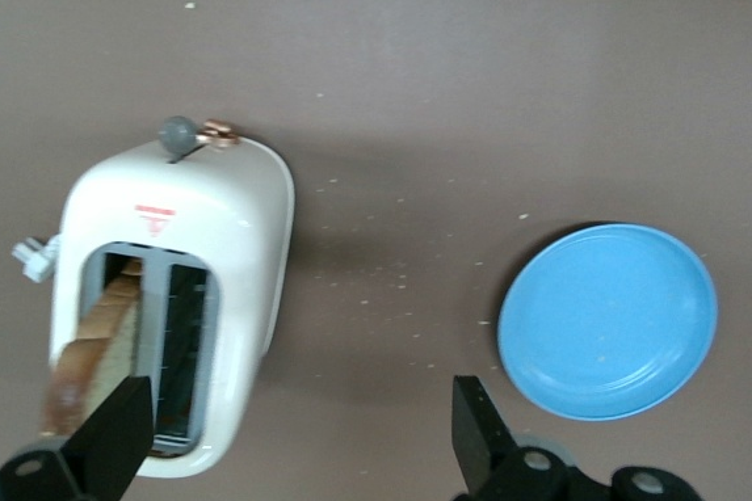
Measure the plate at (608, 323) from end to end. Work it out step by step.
True size ≈ 20.1 cm
Endpoints: (502, 357), (712, 286)
Size in pixels = √((712 - 502)² + (357 - 286)²) = 222 px
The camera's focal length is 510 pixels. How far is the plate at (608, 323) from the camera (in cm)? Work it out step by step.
Depth = focal length · true size / size in pixels = 510 · 20.1 / 222 = 46.2 cm
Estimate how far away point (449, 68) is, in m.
0.443
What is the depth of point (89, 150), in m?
0.462
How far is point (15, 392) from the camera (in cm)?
51.7
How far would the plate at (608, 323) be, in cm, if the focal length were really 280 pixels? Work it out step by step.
Depth = focal length · true size / size in pixels = 280 · 20.1 / 222 = 25.4 cm
